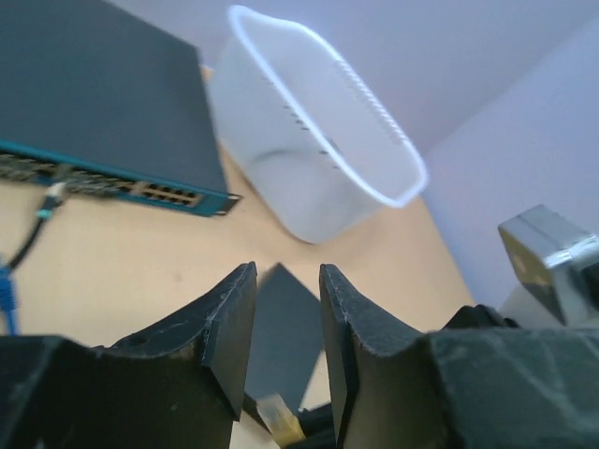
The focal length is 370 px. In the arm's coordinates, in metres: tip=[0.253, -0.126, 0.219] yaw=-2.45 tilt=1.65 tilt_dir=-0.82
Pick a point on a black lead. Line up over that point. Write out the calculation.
Black lead: at (33, 234)
Going straight down, the gripper lands at: (116, 413)
Gap right in the picture ≈ -0.109 m
Gap up in the picture ≈ 0.111 m
Picture right, in the arm's axes = (cos(yaw), sin(yaw)) = (cos(-2.45), sin(-2.45)) = (-0.770, -0.638)
Picture up, in the arm's axes = (-sin(yaw), cos(yaw)) = (0.638, -0.770)
Move = gap right * picture right + gap up * picture up = -0.109 * (-0.770, -0.638) + 0.111 * (0.638, -0.770) = (0.155, -0.016) m
Target = tip + move = (0.253, -0.126) + (0.155, -0.016) = (0.408, -0.142) m
Length of the move = sqrt(0.155^2 + (-0.016)^2) = 0.156 m
Already lined up (within 0.02 m)? 0.156 >= 0.02, so no
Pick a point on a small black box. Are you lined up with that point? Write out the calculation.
Small black box: at (285, 327)
Going straight down, the gripper lands at: (116, 413)
Gap right in the picture ≈ 0.134 m
Gap up in the picture ≈ 0.106 m
Picture right, in the arm's axes = (cos(yaw), sin(yaw)) = (cos(-2.45), sin(-2.45)) = (-0.770, -0.638)
Picture up, in the arm's axes = (-sin(yaw), cos(yaw)) = (0.638, -0.770)
Move = gap right * picture right + gap up * picture up = 0.134 * (-0.770, -0.638) + 0.106 * (0.638, -0.770) = (-0.036, -0.167) m
Target = tip + move = (0.253, -0.126) + (-0.036, -0.167) = (0.217, -0.293) m
Length of the move = sqrt((-0.036)^2 + (-0.167)^2) = 0.171 m
Lined up (within 0.02 m)? 0.171 >= 0.02, so no
